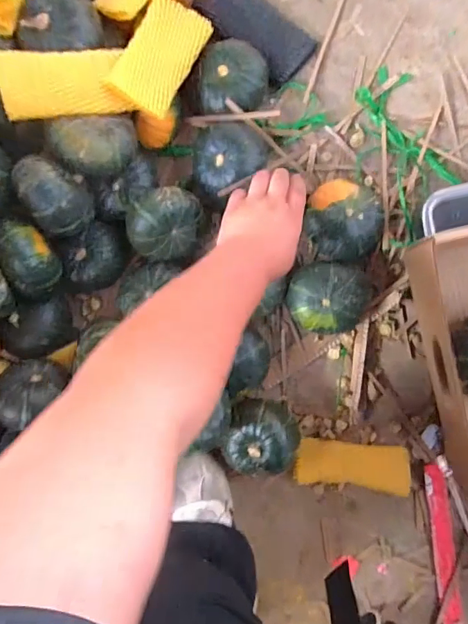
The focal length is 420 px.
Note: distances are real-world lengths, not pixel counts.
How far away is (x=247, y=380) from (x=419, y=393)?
0.735ft

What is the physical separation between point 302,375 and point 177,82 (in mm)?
391

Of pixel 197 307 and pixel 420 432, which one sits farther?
pixel 420 432

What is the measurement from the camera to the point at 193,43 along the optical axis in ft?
1.59

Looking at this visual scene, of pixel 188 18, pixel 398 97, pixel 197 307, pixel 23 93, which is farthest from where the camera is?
pixel 398 97

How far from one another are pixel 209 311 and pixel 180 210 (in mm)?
246

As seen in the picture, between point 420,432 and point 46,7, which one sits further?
point 420,432

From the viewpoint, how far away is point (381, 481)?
54.6 centimetres

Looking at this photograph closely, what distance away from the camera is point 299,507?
573 mm

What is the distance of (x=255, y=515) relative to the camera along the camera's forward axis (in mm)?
580

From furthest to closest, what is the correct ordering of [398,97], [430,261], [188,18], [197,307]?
[398,97] > [188,18] > [430,261] > [197,307]

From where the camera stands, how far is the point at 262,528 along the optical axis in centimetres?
57.8

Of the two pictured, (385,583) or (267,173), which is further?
(385,583)

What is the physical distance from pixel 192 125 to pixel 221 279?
1.053ft

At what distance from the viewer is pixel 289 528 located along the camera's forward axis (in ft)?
1.88

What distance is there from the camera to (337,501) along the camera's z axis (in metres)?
0.56

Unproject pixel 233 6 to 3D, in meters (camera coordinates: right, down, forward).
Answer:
(0.000, -0.397, 0.540)

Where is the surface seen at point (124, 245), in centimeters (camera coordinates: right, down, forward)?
(-14.3, -8.8, 54.6)

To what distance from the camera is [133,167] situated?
1.689 ft

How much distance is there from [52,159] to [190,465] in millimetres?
411

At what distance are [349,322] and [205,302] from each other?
26.1 cm

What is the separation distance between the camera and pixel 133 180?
518 mm

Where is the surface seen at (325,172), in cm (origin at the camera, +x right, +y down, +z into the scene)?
(12.1, -18.4, 54.7)
